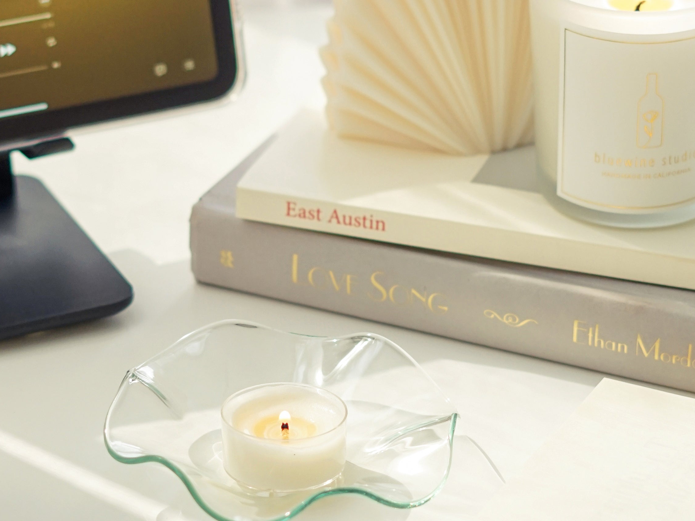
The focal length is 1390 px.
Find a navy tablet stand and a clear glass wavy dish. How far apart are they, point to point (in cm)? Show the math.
Navy tablet stand: pixel (22, 256), depth ≈ 54.5 cm
Clear glass wavy dish: pixel (266, 355), depth ≈ 47.5 cm
Gap across the image ≈ 10.3 cm
Depth gap = 54.5 − 47.5 = 7.0 cm
Distance = √(gap across the image² + depth gap²) = √(10.3² + 7.0²) = 12.5 cm
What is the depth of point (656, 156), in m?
0.462
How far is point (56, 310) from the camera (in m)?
0.511
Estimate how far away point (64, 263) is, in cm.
54.1
